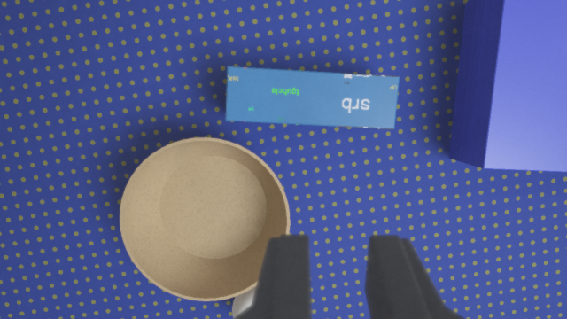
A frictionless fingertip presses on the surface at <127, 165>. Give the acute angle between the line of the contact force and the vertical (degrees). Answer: Roughly 0°
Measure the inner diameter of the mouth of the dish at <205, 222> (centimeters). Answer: Roughly 12 centimeters
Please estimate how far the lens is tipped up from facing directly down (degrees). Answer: Roughly 8°
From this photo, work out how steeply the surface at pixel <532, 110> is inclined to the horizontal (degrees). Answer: Roughly 0°
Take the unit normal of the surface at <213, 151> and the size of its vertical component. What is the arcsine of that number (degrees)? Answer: Roughly 32°
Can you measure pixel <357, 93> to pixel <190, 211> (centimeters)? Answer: Roughly 16 centimeters
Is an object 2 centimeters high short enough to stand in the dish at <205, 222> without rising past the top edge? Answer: Yes
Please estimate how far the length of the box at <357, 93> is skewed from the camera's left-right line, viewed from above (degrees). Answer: Roughly 3°
